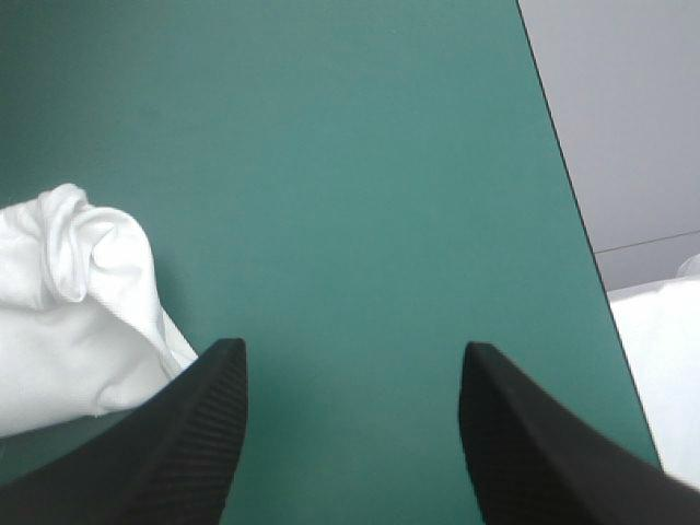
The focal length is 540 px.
1. Please say if the cloth at pixel <91, 345> is on the left or right of the tool.
left
2. how far is the teal-green cover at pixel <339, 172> in front of gripper along the direction its pointing
Answer in m.
0.271
3. Compute the distance along the gripper's forward axis from the finger tips to the cloth at pixel <91, 345>. Answer in m.
0.156
